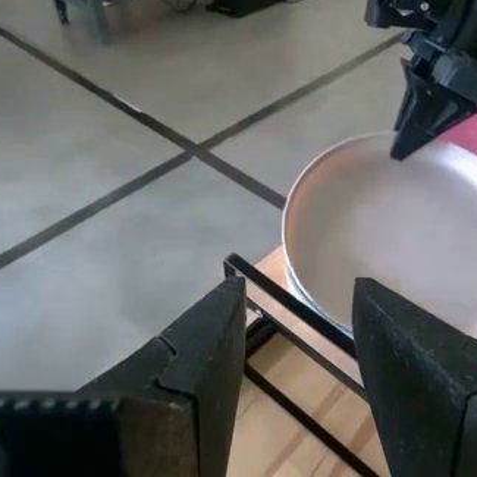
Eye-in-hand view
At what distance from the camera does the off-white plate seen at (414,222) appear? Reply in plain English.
Approximately 16.0 inches.
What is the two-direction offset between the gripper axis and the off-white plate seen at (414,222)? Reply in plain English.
Move 4.7 inches to the right and 3.4 inches down.
